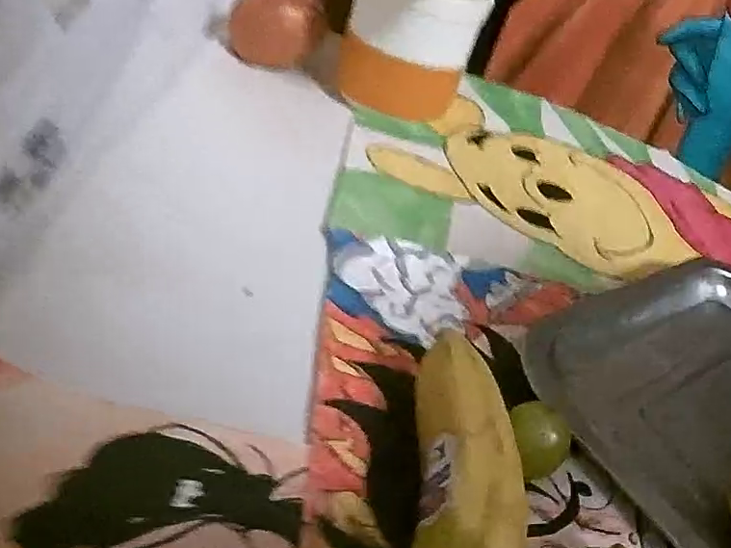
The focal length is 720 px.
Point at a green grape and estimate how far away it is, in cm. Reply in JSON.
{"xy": [536, 435], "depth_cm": 22.9}
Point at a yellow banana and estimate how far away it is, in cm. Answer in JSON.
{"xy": [466, 512], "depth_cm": 18.0}
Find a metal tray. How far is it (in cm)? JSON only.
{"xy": [649, 368], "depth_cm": 29.8}
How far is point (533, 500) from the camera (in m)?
0.232
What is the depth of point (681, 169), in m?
0.499
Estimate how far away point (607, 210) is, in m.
0.408
